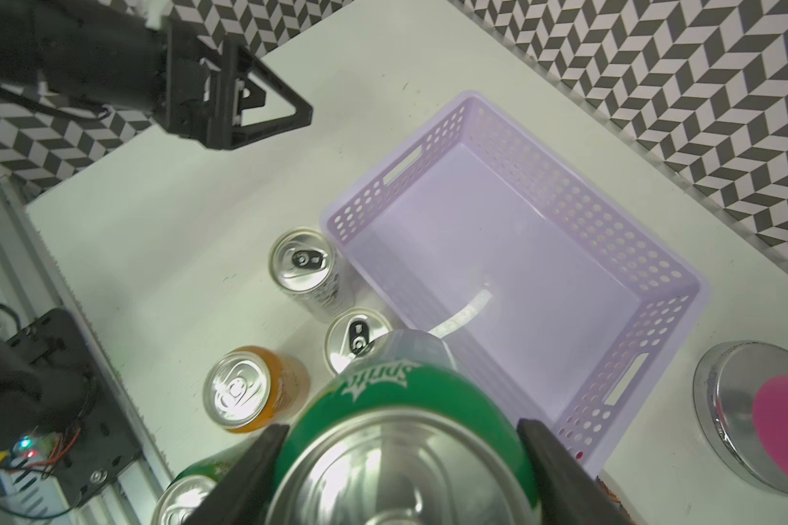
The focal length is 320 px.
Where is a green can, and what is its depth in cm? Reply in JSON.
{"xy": [403, 447], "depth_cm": 6.9}
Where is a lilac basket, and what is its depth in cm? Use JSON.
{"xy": [473, 215], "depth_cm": 43.0}
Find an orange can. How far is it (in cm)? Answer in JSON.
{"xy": [255, 391], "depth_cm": 25.6}
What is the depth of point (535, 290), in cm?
39.9
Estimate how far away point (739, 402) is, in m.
0.349
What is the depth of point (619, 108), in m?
0.467
